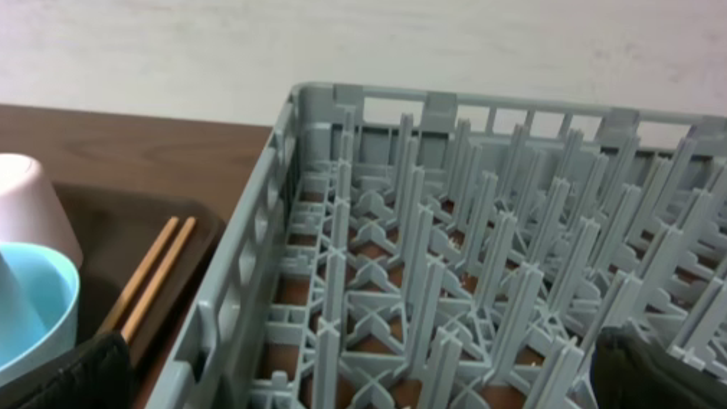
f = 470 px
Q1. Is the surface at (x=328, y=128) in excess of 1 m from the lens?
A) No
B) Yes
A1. A) No

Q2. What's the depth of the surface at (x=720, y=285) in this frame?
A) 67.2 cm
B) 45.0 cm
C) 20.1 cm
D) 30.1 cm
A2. D) 30.1 cm

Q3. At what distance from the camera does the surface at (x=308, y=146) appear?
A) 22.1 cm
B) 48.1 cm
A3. B) 48.1 cm

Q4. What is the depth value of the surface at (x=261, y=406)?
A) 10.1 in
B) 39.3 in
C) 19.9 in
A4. A) 10.1 in

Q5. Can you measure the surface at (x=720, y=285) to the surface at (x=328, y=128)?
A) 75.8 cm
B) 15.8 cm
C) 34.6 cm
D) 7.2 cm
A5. C) 34.6 cm

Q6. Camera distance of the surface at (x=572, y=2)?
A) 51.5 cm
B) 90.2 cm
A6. A) 51.5 cm

